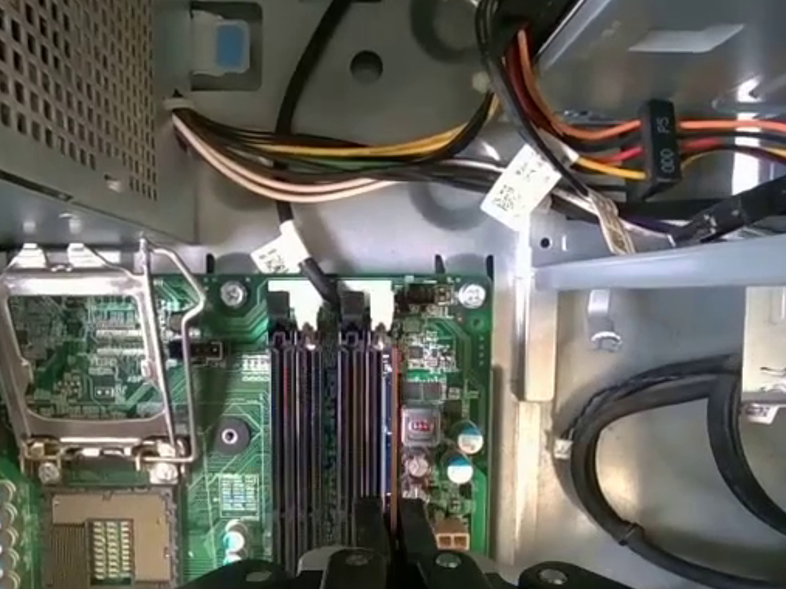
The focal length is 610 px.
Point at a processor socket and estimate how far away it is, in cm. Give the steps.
Pixel: (106, 552)
Endpoints: (44, 552), (175, 552)
Size in pixels = 175 − 44 = 131 px
Physical size ≈ 4.1 cm
Depth = focal length × physical size ÷ size in pixels = 610 × 4.1 ÷ 131 = 19.1 cm
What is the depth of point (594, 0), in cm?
11.4
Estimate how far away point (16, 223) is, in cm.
12.7
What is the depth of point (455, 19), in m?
0.19
